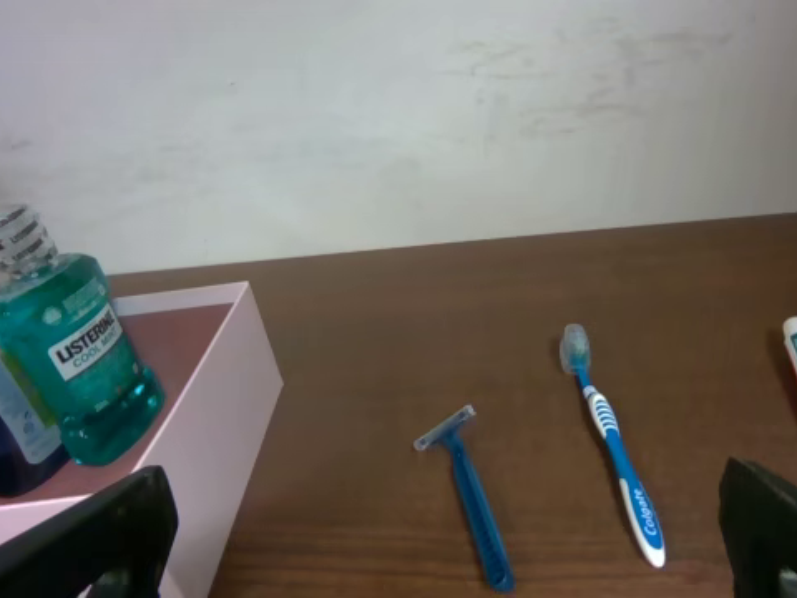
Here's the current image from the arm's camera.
In gripper-forward terms, how far away is the toothbrush at (x=575, y=351) from the tips? (Unit: inches) A rough figure will do. Just the number. 10
How much left-right adjustment before the fingers are lined up with the bottle at (x=50, y=321)? (Unit: inches) A rough figure will do. Just the number. Use signs: + is right. -9
find the forward offset of the bottle at (x=50, y=321) from the fingertips along the tool axis
(Unit: inches) A rough figure will do. Just the number. 8
